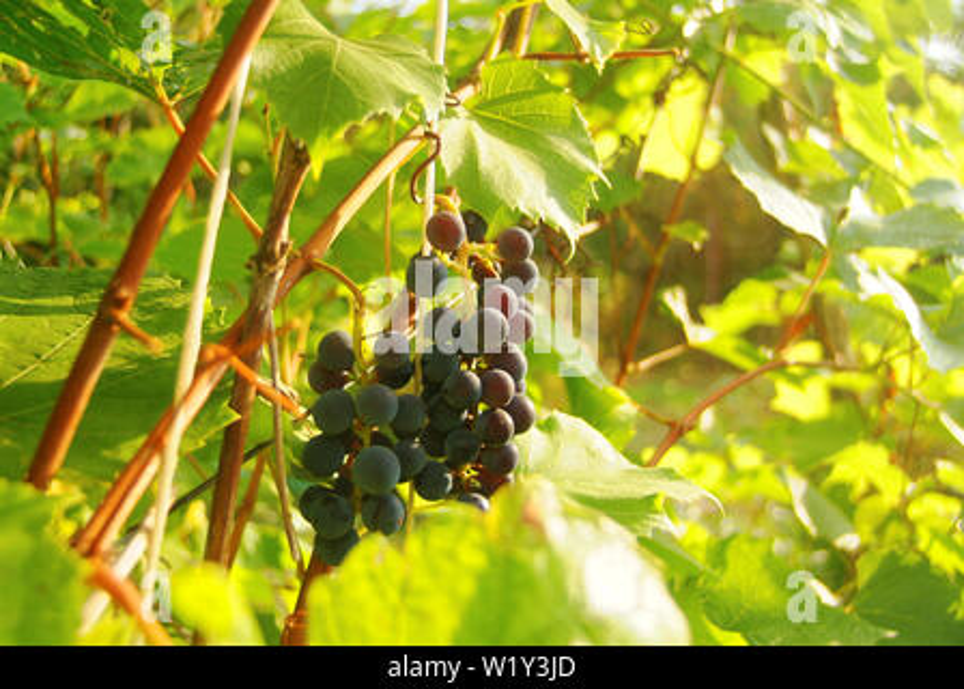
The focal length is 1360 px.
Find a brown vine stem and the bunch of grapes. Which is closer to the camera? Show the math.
Brown vine stem: at (257, 330), depth: about 48.9 cm
Bunch of grapes: at (437, 401), depth: about 54.4 cm
Depths: 48.9 < 54.4
Closer: brown vine stem
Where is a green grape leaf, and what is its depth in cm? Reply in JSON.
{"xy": [498, 580], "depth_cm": 38.4}
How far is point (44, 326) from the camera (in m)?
0.56
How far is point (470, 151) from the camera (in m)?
0.58
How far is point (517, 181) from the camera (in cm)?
58.3
